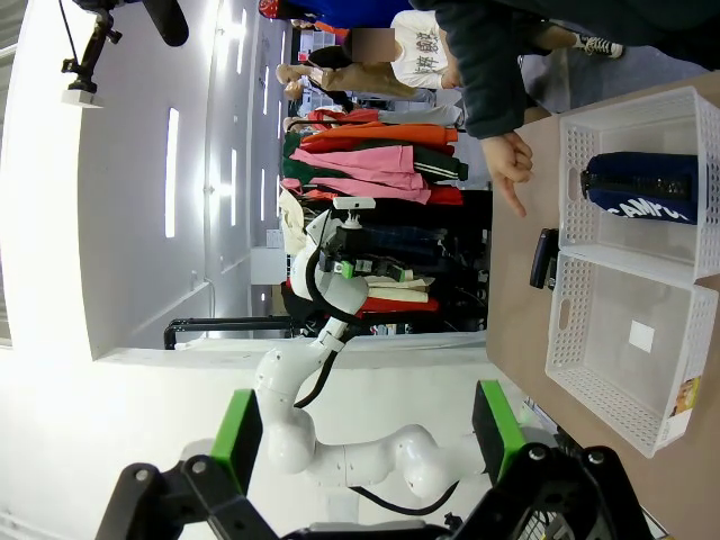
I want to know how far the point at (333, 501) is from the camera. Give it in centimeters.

193.5 centimeters

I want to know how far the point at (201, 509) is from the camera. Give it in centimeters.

8.7 centimeters

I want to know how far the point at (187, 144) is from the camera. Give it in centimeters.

341.3 centimeters

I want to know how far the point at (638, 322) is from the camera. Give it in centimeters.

49.5 centimeters

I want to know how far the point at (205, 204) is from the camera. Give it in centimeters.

399.1 centimeters

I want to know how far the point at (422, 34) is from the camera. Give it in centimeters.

193.0 centimeters

